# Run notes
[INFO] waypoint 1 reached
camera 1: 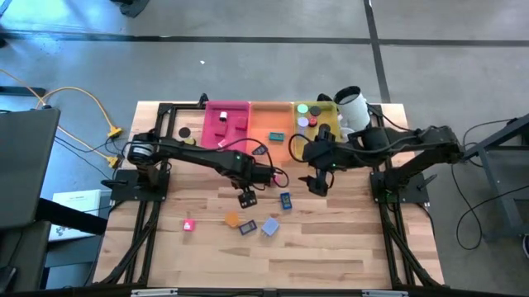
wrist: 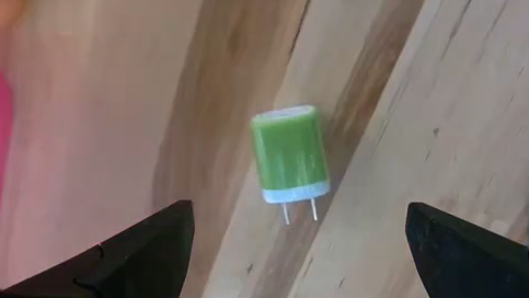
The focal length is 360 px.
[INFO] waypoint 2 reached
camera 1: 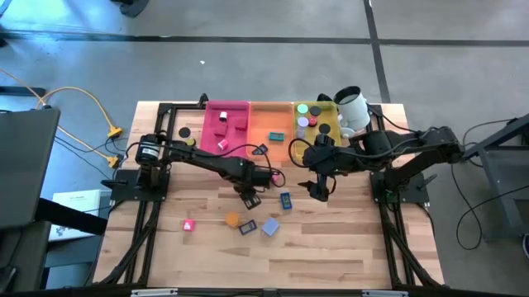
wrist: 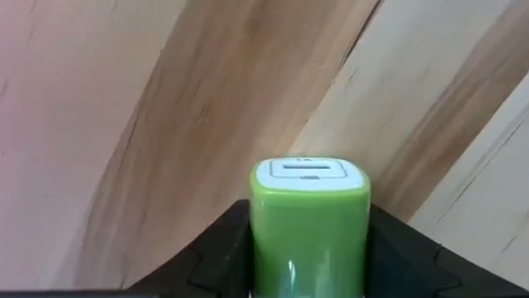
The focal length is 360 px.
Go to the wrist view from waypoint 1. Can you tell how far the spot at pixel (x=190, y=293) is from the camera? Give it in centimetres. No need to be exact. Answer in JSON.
{"value_cm": 19}
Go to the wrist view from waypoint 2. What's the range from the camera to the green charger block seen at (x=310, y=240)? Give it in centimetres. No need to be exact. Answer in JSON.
{"value_cm": 8}
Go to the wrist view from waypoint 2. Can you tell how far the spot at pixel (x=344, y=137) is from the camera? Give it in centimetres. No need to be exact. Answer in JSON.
{"value_cm": 9}
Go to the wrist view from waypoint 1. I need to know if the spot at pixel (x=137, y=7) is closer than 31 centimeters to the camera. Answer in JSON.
{"value": true}
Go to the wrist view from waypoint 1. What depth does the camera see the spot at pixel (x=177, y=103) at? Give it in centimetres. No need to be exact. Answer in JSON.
{"value_cm": 17}
